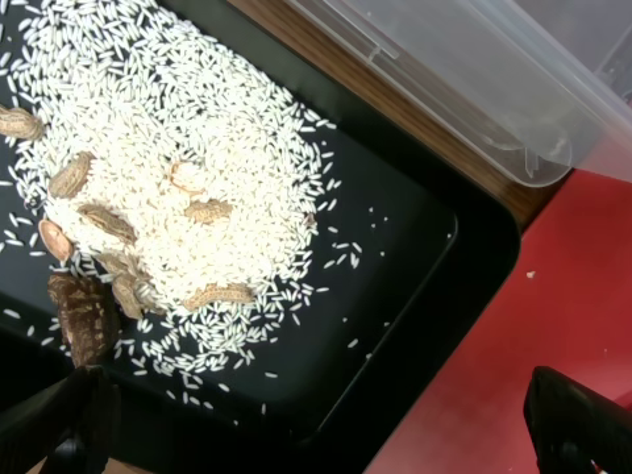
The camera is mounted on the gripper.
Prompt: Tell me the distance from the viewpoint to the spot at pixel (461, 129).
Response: About 20.9 cm.

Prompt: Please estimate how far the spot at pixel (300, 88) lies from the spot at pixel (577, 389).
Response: Somewhere around 15.5 cm.

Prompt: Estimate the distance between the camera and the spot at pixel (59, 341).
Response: It's roughly 20.8 cm from the lens.

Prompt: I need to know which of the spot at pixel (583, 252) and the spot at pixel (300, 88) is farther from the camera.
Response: The farther one is the spot at pixel (583, 252).

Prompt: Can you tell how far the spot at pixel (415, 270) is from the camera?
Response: About 22.9 cm.

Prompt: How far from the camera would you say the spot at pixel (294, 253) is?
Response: The depth is 21.4 cm.

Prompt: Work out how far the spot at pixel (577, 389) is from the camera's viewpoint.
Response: About 7.8 cm from the camera.

